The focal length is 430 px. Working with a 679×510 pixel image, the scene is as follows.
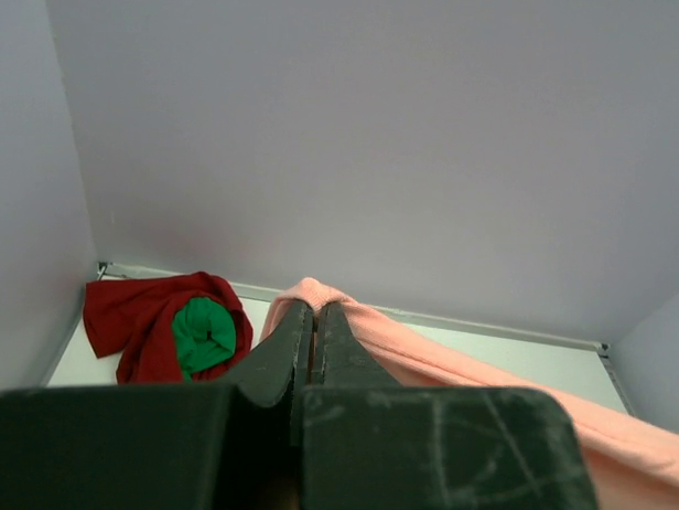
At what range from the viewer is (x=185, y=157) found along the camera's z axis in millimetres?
684

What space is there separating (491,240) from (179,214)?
0.573 meters

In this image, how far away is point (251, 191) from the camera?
28.78 inches

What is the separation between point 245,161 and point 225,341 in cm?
29.0

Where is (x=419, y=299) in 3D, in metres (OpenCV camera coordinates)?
(0.172, 0.096, 0.928)

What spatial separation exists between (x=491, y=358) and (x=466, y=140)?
485mm

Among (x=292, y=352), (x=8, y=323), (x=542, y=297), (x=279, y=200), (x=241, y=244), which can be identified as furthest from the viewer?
(x=542, y=297)

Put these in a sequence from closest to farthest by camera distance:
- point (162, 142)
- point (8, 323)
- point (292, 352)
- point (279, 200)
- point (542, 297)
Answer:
point (292, 352) → point (8, 323) → point (162, 142) → point (279, 200) → point (542, 297)

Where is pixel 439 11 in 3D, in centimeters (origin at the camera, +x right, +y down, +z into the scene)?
(12.5, -30.4, 53.8)

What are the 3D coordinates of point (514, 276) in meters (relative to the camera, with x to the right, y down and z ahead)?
(0.357, 0.044, 0.878)

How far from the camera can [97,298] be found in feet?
2.460

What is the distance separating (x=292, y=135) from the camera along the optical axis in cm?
65.8

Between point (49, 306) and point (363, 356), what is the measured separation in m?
0.741

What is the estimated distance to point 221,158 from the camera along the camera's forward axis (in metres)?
0.686

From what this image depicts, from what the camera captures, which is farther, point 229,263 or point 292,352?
point 229,263

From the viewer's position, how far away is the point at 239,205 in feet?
2.466

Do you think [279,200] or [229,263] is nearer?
[279,200]

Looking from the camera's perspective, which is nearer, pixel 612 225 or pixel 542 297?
pixel 612 225

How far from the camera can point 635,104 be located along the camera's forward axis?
0.622 metres

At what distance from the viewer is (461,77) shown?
59.7 cm

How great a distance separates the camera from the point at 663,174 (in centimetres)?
70.6

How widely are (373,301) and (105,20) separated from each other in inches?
26.34

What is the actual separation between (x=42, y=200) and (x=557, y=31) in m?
0.725
